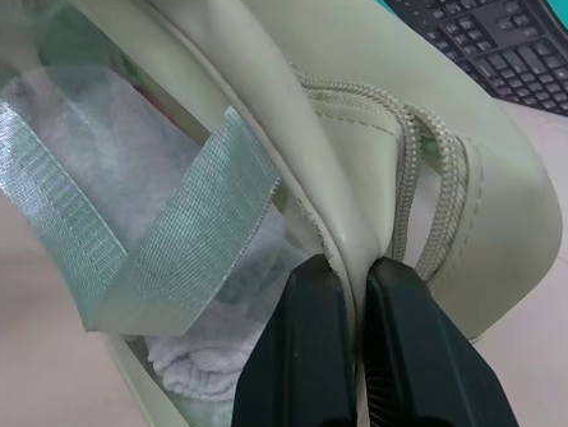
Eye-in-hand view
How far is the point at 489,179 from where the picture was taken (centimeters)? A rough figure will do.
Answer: The point at 489,179 is at a depth of 10 centimeters.
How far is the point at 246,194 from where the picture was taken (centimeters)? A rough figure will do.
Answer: The point at 246,194 is at a depth of 10 centimeters.
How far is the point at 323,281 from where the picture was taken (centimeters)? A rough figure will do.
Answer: The point at 323,281 is at a depth of 8 centimeters.
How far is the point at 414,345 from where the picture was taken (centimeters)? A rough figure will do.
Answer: The point at 414,345 is at a depth of 7 centimeters.
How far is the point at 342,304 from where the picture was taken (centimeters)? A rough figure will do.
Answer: The point at 342,304 is at a depth of 8 centimeters.
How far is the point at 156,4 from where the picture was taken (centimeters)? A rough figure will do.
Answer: The point at 156,4 is at a depth of 11 centimeters.
